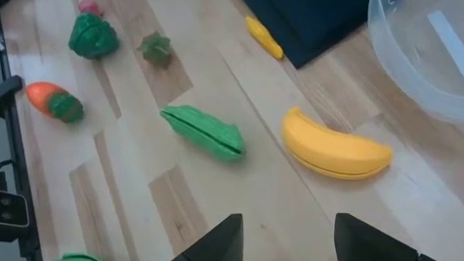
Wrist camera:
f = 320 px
Would the yellow banana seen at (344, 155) be on the right or left hand side of a person facing the camera head-on?
left

Taking x as the pixel column, increasing rightward, which object would argmin over x return: the yellow banana or the green pea pod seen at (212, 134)?
the green pea pod

